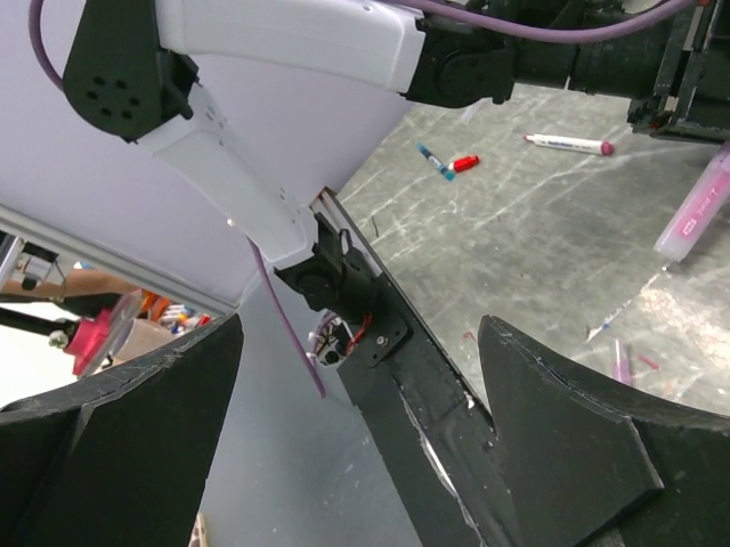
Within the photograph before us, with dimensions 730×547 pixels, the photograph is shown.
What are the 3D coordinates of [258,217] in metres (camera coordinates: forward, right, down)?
(0.434, -0.111, -0.052)

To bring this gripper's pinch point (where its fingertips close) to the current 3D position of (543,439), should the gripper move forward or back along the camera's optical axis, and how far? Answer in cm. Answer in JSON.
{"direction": "back", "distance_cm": 5.9}

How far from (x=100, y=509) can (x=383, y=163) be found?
698 millimetres

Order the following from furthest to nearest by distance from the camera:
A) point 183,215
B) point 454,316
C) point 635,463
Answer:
point 183,215 → point 454,316 → point 635,463

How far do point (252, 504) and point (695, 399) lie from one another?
51.7cm

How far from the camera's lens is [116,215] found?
70.0cm

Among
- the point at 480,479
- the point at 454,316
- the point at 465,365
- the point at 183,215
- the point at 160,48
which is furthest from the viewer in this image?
the point at 183,215

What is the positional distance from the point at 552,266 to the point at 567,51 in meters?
0.201

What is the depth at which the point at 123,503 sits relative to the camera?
0.081 metres

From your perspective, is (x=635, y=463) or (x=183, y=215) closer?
(x=635, y=463)

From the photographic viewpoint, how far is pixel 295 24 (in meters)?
0.301

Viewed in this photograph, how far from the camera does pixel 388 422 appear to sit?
0.488 meters

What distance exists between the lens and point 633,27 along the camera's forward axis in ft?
0.958

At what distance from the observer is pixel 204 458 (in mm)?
118

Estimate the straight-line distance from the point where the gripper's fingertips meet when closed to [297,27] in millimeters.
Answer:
244

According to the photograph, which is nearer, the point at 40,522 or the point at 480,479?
the point at 40,522

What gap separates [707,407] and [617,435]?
12.91 inches

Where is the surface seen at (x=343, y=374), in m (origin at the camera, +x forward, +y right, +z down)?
(0.570, -0.038, 0.131)

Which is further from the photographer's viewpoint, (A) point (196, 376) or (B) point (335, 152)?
(B) point (335, 152)

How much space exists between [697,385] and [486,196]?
0.301 meters

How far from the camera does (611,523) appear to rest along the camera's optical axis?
0.223 feet

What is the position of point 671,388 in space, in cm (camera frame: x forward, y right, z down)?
(33.1, 22.2, 8.7)

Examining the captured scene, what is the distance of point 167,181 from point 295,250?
35.5 centimetres

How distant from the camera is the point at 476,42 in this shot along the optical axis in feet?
1.026

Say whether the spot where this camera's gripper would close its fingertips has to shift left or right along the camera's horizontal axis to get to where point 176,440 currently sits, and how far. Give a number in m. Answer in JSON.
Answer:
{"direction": "left", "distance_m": 0.039}

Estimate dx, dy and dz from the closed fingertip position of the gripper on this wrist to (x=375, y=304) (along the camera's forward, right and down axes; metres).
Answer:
(0.432, 0.008, 0.025)

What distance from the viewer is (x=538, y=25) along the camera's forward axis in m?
0.319
